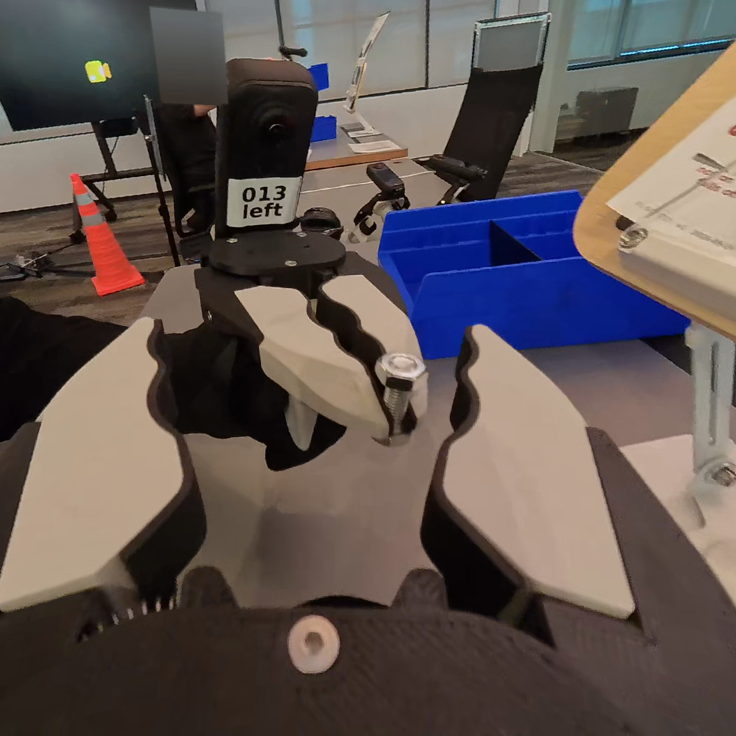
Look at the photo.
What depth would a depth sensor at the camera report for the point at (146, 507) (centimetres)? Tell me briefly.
About 6.7 cm from the camera.
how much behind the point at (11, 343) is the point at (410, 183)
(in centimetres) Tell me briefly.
Estimated 113.4 cm.
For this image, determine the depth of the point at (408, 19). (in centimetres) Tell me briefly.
Roughly 434.9 cm.
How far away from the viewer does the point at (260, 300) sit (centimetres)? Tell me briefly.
17.7 cm from the camera.
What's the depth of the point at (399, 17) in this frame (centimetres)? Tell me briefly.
I'd say 431.4 cm.
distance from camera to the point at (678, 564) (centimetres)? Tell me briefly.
Maybe 7.1 cm.
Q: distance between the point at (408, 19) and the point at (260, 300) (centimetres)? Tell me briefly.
The distance is about 553.6 cm.
